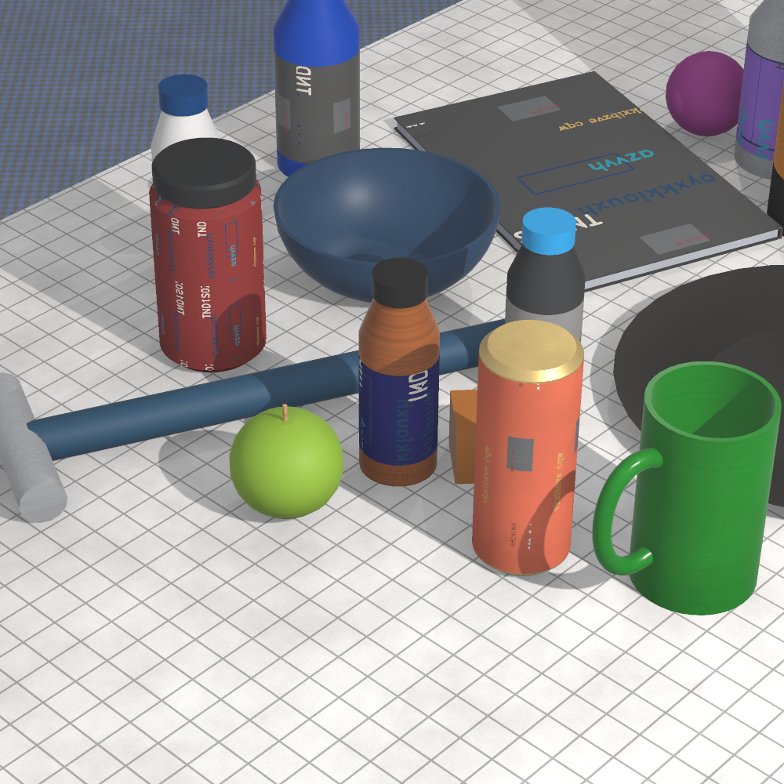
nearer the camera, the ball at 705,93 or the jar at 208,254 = the jar
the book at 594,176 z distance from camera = 1.45 meters
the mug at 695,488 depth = 1.06 meters
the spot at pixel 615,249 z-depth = 1.37 meters
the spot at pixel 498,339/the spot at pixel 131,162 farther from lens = the spot at pixel 131,162
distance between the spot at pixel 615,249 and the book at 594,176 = 0.09 meters
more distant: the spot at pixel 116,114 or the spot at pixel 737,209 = the spot at pixel 116,114
